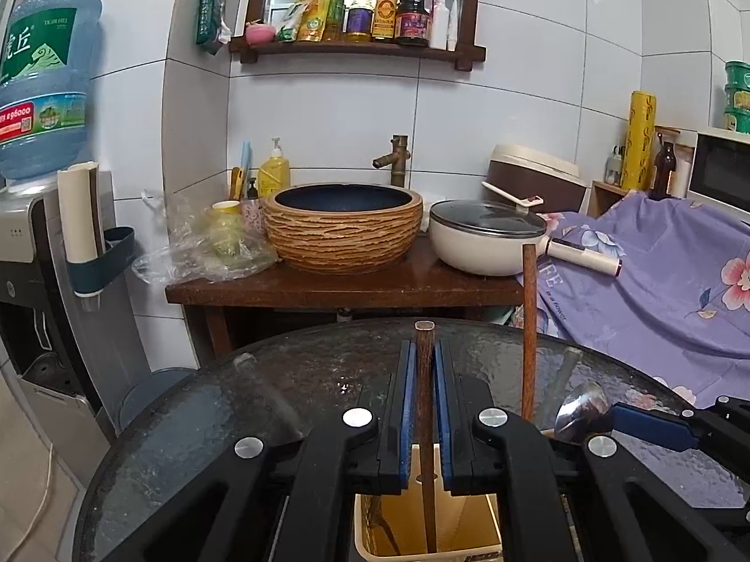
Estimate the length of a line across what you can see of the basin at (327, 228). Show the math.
True size ≈ 34.3 cm
Edges: (266, 228), (418, 228)
Size in pixels = 418 - 266 = 152 px
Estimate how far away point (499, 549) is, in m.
0.119
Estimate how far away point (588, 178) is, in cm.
122.7
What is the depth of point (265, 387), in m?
0.407
